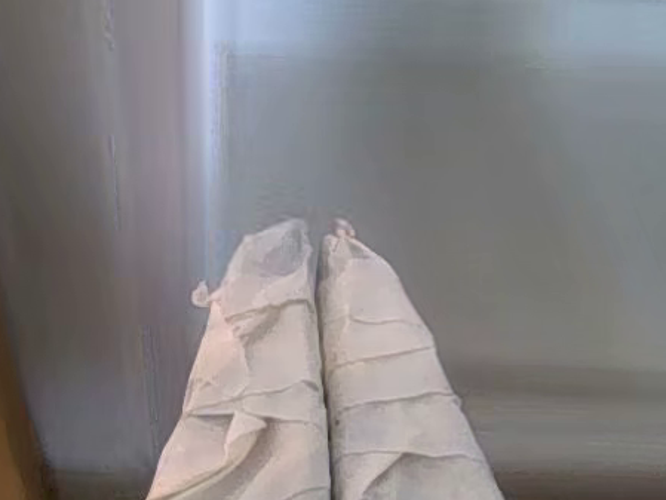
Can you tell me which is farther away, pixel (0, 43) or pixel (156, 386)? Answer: pixel (156, 386)
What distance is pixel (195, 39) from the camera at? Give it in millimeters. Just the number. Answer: 557
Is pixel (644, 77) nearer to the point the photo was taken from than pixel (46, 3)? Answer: Nope.
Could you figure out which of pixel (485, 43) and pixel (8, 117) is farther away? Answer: pixel (485, 43)
